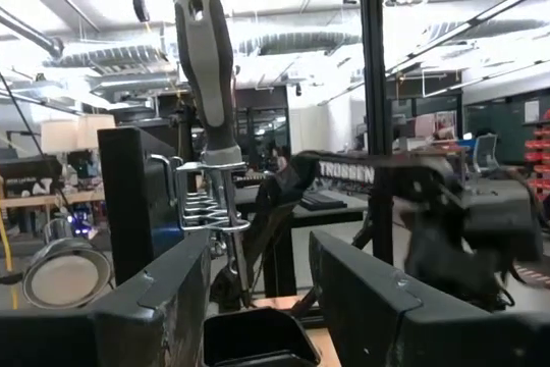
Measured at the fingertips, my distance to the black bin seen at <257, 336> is 31.1cm.
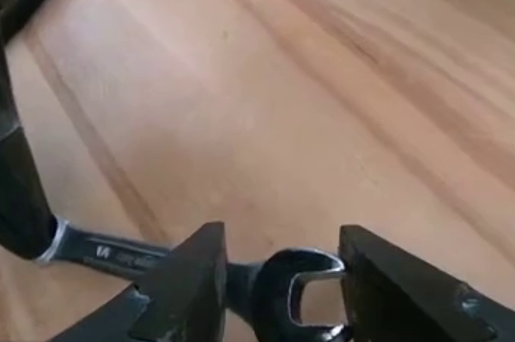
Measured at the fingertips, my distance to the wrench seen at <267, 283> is 1.2cm.
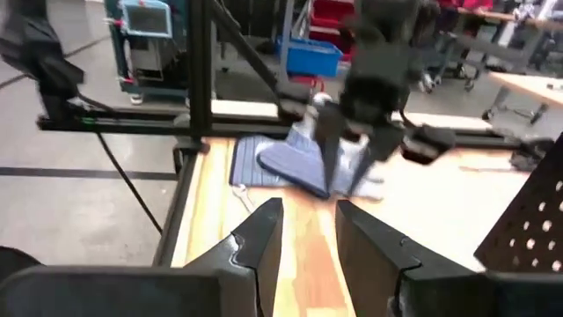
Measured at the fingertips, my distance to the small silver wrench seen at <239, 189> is 32.6cm.
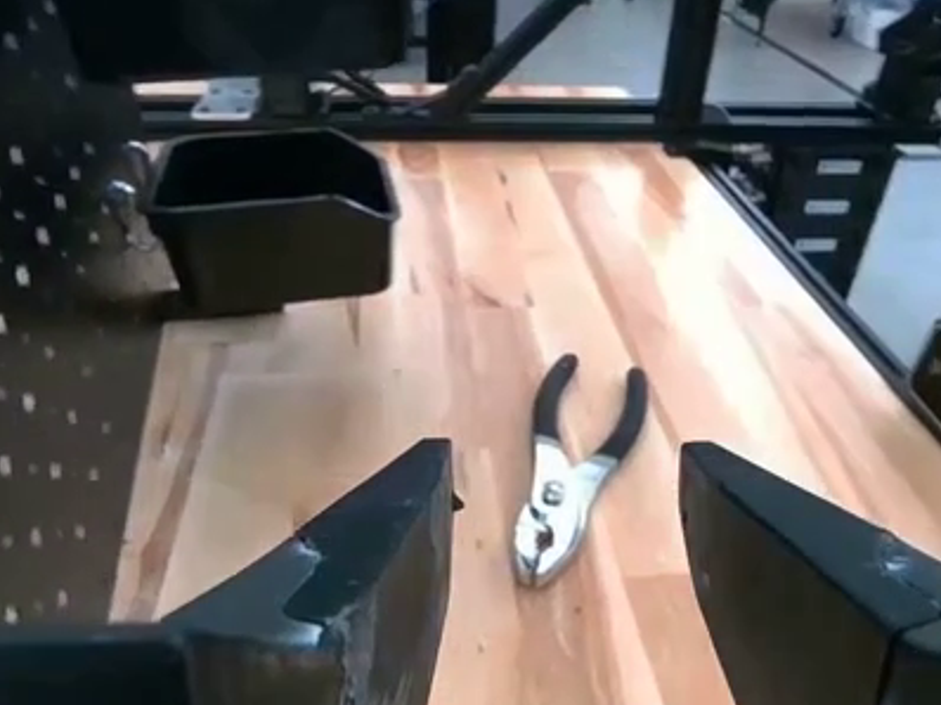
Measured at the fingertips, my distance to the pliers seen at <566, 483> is 22.5cm.
